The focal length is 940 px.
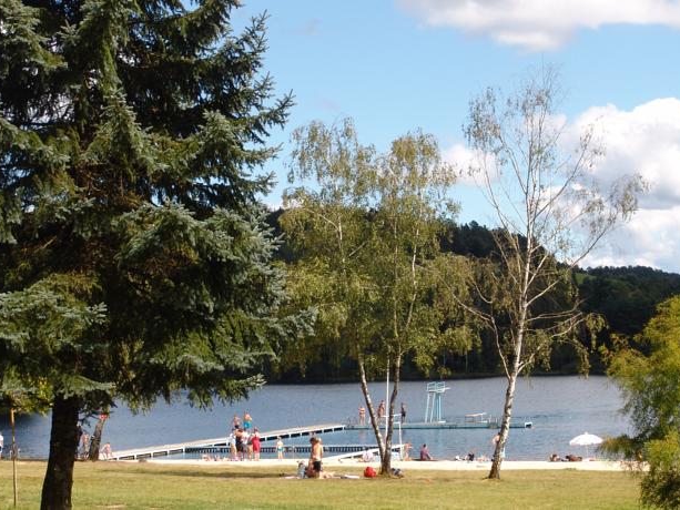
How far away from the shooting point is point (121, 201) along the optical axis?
13578 mm

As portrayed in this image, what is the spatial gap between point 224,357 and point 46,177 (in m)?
3.51

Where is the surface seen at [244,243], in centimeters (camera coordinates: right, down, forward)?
(-130, -16, 1285)

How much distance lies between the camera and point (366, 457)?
41.4 metres

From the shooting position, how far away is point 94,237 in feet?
45.3

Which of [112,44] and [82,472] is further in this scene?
[82,472]

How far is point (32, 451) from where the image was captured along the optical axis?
181ft

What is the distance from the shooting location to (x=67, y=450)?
1409 centimetres

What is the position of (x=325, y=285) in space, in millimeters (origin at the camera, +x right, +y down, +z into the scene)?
(-409, 872, 26840)

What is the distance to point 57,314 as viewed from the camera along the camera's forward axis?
12088 mm

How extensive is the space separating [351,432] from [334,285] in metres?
39.5

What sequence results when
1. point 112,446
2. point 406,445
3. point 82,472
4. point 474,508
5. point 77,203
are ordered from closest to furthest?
point 77,203 → point 474,508 → point 82,472 → point 406,445 → point 112,446

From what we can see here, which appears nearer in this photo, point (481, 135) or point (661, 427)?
point (661, 427)

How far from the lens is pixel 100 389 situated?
42.9 ft

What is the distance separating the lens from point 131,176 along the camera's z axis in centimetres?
1344

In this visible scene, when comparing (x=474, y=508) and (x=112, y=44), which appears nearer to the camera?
(x=112, y=44)

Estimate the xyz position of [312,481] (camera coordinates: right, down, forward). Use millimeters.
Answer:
(-729, 5991, 24820)

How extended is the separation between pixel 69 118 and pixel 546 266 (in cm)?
1787

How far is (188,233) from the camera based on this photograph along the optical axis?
12.1 metres

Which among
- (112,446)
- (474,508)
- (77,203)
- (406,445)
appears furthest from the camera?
(112,446)

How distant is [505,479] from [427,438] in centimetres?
3249

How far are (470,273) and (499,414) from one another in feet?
171

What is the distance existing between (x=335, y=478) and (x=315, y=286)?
5462 millimetres
